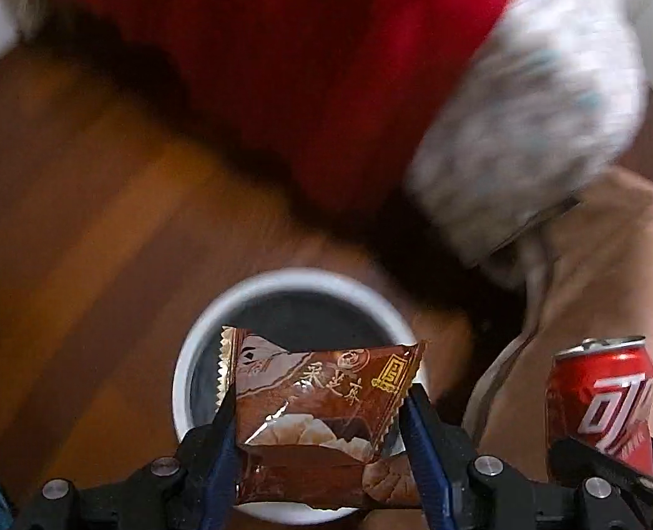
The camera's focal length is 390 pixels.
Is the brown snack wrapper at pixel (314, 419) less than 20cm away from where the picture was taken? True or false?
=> true
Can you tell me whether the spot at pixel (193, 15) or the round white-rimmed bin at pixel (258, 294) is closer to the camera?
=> round white-rimmed bin at pixel (258, 294)
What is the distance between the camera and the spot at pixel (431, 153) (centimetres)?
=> 47.7
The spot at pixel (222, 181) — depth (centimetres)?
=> 72.1
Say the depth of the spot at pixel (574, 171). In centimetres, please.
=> 36.2
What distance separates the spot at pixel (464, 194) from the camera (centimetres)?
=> 47.0
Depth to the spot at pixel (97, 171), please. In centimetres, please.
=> 69.1
